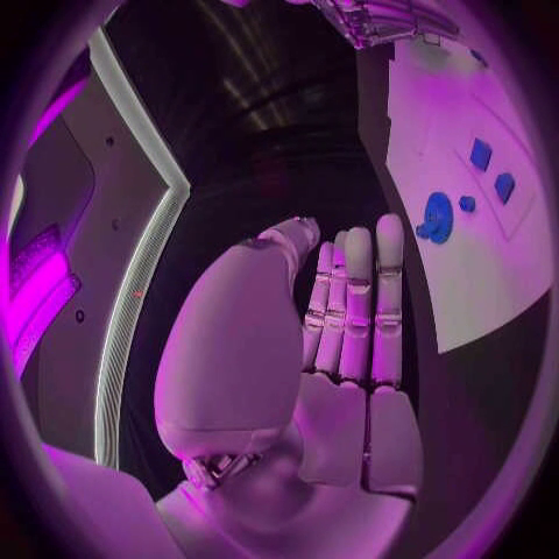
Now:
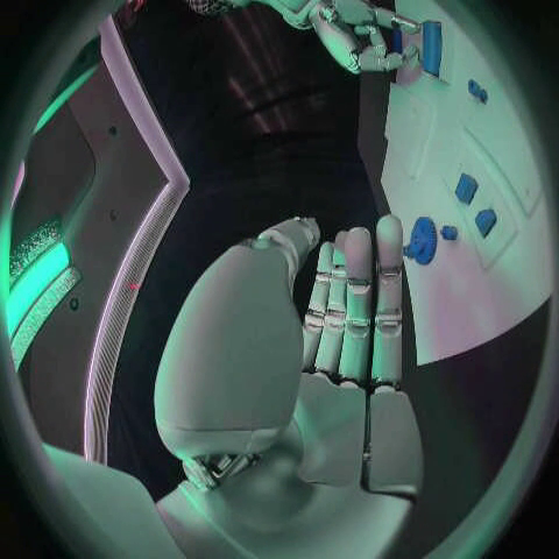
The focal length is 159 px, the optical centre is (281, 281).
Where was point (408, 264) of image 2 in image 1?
[422, 245]
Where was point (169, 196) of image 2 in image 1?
[170, 202]
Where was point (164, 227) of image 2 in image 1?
[167, 234]
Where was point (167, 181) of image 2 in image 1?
[167, 187]
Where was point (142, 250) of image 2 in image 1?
[145, 259]
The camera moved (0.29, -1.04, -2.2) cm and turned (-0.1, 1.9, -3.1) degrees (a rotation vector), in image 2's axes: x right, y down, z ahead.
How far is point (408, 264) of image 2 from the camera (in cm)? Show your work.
In image 1: (422, 245)
Lens distortion: too large to triangulate
Depth by eye: about 22.4 cm
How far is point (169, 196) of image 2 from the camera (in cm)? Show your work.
In image 1: (170, 202)
Lens distortion: too large to triangulate
Depth by eye: about 138.7 cm
